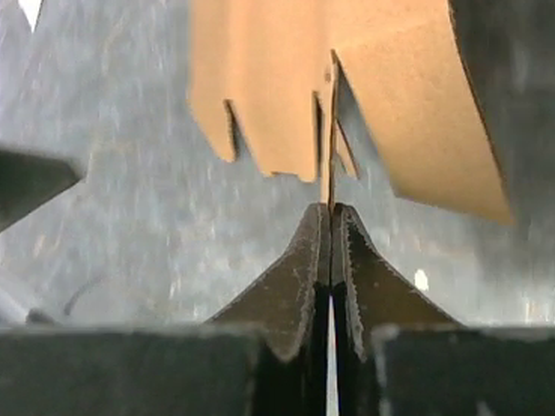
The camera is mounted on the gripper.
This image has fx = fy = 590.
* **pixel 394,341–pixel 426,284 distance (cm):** 24
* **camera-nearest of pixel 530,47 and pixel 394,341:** pixel 394,341
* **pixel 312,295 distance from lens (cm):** 9
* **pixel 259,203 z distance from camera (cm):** 35
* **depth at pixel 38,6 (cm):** 61
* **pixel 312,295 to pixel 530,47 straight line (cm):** 17
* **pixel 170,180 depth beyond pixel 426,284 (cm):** 17
